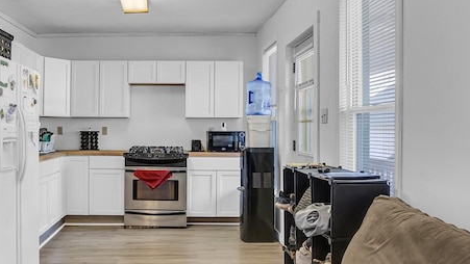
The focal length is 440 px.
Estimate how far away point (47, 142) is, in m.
5.498
